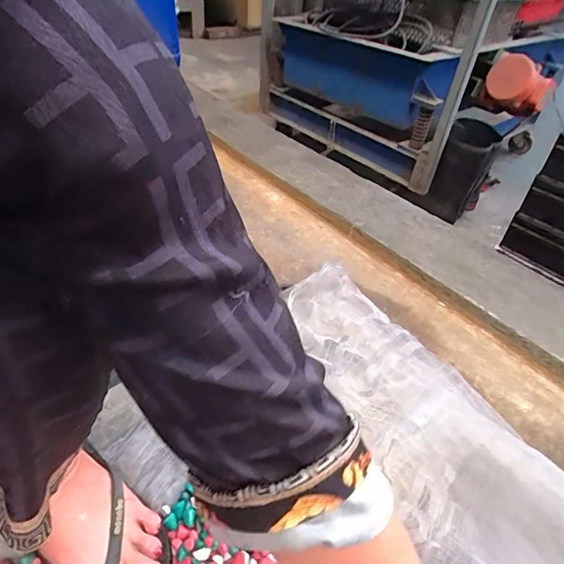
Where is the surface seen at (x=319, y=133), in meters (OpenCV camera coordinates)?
(0.141, -0.555, 1.508)

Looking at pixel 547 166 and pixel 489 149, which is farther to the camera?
pixel 489 149

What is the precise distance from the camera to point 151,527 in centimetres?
40.0

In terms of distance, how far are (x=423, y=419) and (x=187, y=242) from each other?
0.43 metres

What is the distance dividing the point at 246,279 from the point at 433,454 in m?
0.41

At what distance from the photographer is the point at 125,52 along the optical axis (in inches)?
4.95

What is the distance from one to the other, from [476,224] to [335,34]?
0.76 m

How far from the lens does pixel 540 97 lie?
118.4 cm

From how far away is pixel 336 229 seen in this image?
1.06 metres

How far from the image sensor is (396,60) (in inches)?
41.68

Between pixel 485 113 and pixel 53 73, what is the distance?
1837mm

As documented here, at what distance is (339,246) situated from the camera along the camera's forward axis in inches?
40.28

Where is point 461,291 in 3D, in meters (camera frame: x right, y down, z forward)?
(0.379, 0.019, 0.854)

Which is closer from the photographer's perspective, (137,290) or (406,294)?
(137,290)

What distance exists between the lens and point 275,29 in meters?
1.42

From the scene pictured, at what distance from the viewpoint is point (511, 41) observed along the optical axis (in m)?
1.29

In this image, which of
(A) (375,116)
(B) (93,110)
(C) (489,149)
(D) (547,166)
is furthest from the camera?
(A) (375,116)

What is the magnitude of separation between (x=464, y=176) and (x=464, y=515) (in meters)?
1.04

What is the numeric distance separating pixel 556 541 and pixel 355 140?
4.097 ft

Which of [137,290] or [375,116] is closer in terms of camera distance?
[137,290]

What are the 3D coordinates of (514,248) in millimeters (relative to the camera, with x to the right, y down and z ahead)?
(619, -89, 1076)

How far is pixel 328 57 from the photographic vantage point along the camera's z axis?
130.3 cm

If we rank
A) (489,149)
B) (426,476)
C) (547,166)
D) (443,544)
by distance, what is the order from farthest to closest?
(489,149)
(547,166)
(426,476)
(443,544)
